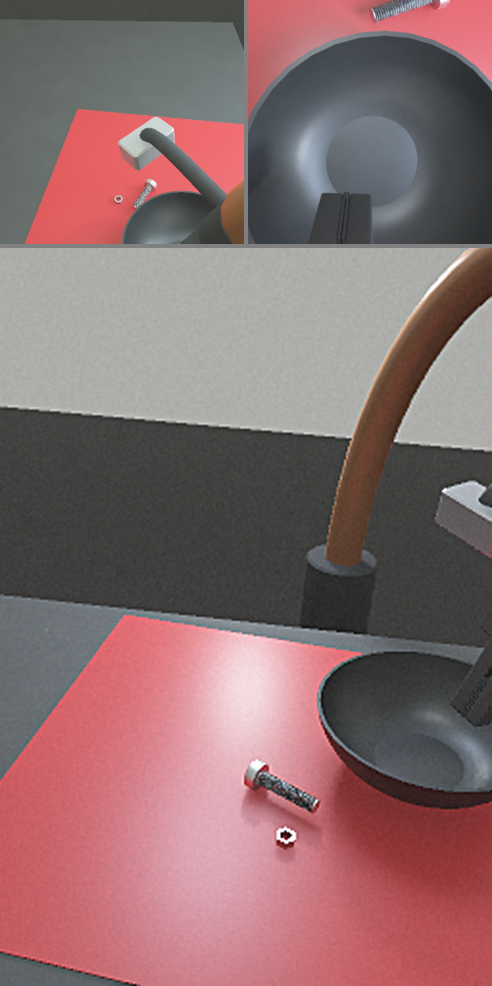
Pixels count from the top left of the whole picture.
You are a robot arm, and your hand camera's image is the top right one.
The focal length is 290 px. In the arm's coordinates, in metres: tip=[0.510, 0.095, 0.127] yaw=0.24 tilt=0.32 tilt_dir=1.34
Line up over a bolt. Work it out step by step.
Bolt: pixel (402, 7)
Where the gripper would land: (340, 178)
Error right in the picture ≈ 0.043 m
Error up in the picture ≈ 0.132 m
Picture right, in the arm's axes = (cos(yaw), sin(yaw)) = (cos(0.24), sin(0.24)) = (0.971, 0.238)
Picture up, in the arm's axes = (-sin(yaw), cos(yaw)) = (-0.238, 0.971)
Move = error right × picture right + error up × picture up = 0.043 × (0.971, 0.238) + 0.132 × (-0.238, 0.971) = (0.010, 0.138) m
New position = tip + move = (0.510, 0.095) + (0.010, 0.138) = (0.520, 0.233) m
Length of the move = √(0.010² + 0.138²) = 0.138 m
Lined up to begin with (within 0.02 m)? 0.138 ≥ 0.02, so no
